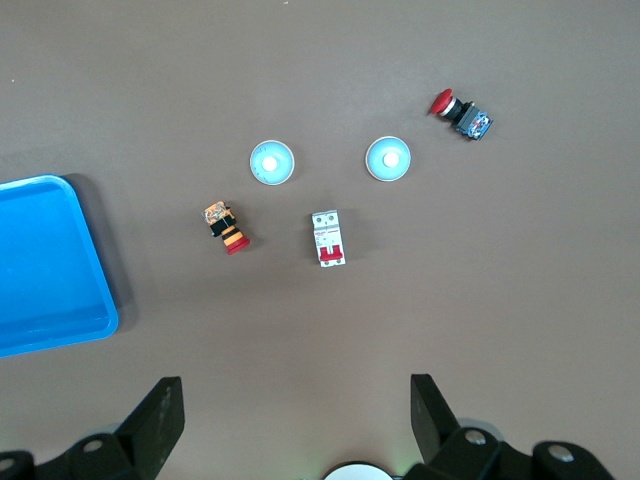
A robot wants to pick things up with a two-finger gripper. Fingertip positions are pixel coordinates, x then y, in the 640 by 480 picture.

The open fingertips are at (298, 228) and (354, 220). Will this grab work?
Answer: Yes

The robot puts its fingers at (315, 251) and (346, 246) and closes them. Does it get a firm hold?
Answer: Yes

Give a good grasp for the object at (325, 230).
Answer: [[309, 240], [347, 233]]

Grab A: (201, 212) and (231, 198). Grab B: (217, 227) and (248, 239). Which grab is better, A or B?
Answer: A

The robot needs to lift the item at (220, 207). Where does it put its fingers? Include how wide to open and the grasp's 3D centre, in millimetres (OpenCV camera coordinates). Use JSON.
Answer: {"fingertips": [[207, 238], [249, 214]], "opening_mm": 77, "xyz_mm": [-143, -23, 587]}

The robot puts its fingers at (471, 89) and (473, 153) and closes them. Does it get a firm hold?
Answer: Yes

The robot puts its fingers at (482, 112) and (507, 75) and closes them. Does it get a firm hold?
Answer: No

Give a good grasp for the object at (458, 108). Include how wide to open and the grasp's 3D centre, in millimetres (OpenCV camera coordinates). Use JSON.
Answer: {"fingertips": [[446, 133], [472, 97]], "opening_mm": 58, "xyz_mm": [192, -177, 540]}

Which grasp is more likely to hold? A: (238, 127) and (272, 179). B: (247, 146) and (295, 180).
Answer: B

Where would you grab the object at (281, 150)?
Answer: [[263, 134], [281, 190]]

